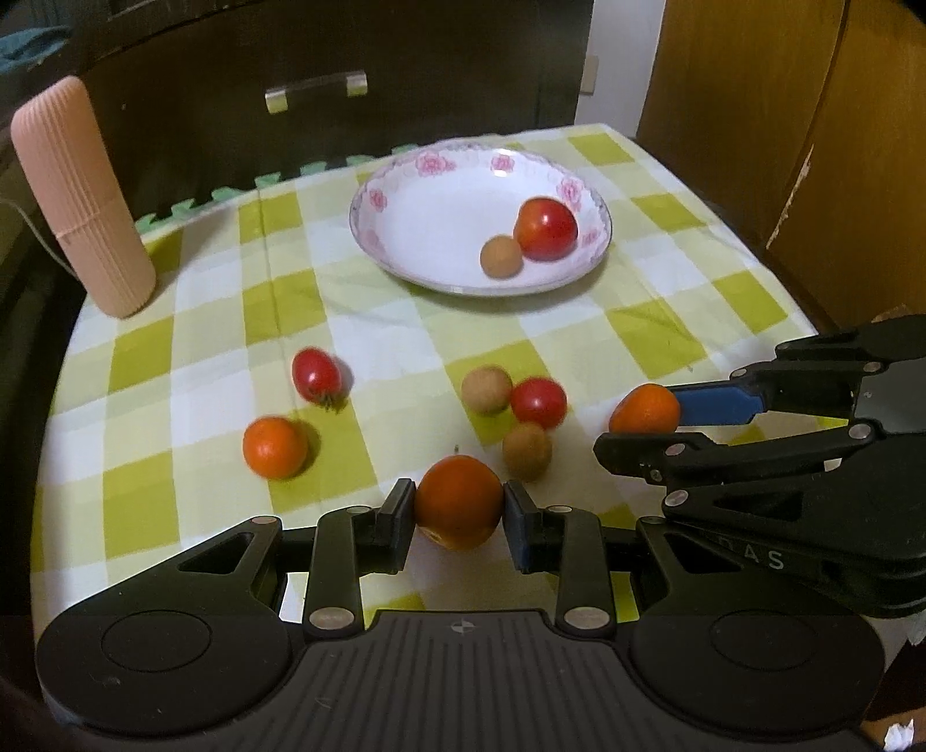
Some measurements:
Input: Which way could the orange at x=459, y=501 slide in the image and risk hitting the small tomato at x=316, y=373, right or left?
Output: left
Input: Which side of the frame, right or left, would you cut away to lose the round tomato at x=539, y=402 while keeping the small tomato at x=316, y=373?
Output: right
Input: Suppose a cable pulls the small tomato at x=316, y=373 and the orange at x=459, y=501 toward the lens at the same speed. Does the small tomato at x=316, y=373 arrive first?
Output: no
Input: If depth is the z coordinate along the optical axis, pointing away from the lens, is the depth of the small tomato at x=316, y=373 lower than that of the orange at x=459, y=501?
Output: no
